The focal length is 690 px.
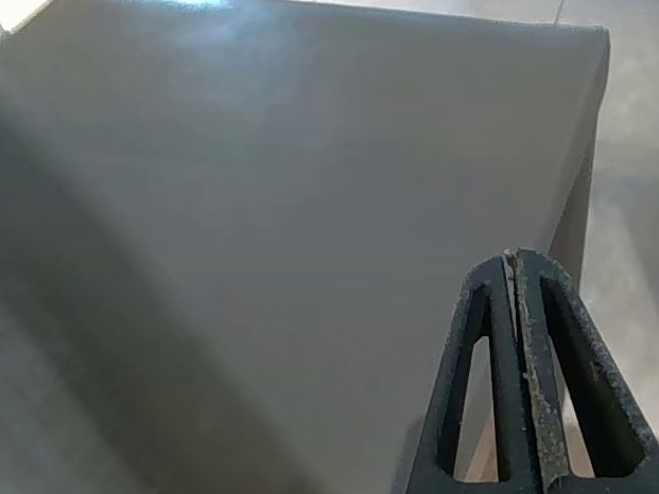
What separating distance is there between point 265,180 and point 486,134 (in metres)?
0.118

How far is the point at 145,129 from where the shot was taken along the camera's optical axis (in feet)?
1.364

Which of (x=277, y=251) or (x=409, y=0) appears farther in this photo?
(x=409, y=0)

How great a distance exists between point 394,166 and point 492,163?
5.1 centimetres

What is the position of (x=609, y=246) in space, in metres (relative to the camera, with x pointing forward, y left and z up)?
(1.037, -0.442, 0.003)

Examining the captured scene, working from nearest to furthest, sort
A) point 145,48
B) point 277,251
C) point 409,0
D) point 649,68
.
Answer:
point 277,251
point 145,48
point 649,68
point 409,0

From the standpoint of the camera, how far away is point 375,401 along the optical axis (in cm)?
28.4

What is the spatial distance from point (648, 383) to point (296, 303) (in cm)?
70.7

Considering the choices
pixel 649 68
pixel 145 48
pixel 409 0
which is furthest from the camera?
pixel 409 0

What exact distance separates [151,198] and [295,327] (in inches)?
4.52

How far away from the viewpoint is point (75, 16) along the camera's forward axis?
533 millimetres

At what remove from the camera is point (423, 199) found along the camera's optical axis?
34.1cm

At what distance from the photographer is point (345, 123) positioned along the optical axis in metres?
0.387

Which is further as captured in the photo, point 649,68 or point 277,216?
point 649,68

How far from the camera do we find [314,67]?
1.401 feet

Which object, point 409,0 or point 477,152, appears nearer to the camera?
point 477,152

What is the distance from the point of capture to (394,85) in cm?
40.3

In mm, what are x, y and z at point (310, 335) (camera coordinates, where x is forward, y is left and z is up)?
(310, 8, -40)

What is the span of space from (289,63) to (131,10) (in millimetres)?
154

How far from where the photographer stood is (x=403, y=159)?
0.360 metres

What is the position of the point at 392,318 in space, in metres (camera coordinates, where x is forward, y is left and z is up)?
(0.304, -0.028, -0.032)

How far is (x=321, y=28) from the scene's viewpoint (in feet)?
1.497

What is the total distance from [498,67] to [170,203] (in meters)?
0.198
